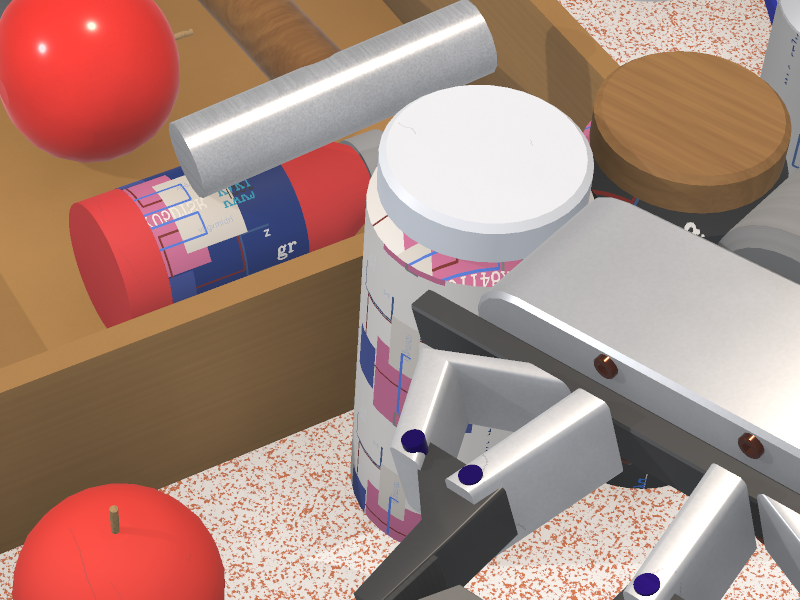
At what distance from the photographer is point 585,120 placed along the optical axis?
0.754m

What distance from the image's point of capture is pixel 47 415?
64.1cm

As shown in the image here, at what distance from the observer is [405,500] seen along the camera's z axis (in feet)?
2.175

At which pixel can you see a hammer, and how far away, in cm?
[320,85], 70.2 cm

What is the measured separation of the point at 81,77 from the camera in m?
0.744

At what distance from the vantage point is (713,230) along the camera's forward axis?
0.614 m

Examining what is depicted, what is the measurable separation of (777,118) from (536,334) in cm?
23.7

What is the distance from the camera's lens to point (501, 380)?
0.403 m

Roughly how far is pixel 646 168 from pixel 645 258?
0.204 m

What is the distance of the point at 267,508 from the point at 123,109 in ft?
0.516

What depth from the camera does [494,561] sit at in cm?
68.4

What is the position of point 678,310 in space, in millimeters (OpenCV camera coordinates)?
(51, 2, 392)

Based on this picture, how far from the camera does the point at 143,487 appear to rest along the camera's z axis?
2.084 feet

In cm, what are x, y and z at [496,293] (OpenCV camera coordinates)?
(1.8, -0.1, 40.9)

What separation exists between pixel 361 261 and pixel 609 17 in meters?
0.247

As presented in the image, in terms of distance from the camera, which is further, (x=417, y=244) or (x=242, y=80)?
(x=242, y=80)

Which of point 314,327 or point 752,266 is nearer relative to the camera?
point 752,266

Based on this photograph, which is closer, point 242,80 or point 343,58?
point 343,58
